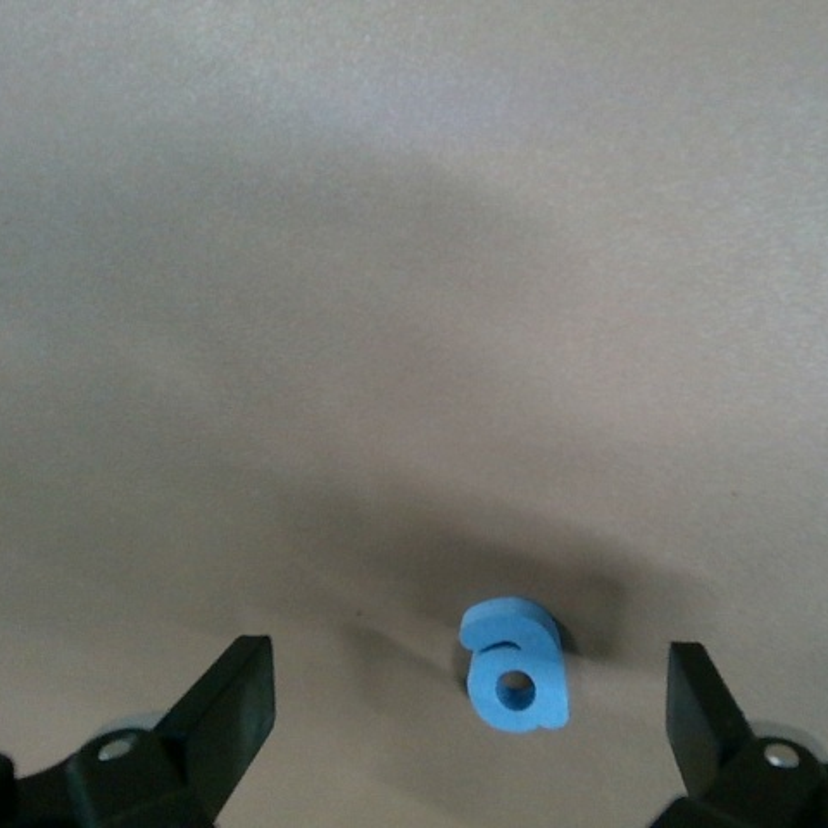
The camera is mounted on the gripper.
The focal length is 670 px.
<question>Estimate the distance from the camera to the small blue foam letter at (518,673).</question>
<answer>0.166 m.</answer>
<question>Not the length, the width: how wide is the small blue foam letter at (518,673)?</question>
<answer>0.022 m.</answer>
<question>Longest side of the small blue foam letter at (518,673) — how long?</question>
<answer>0.033 m.</answer>
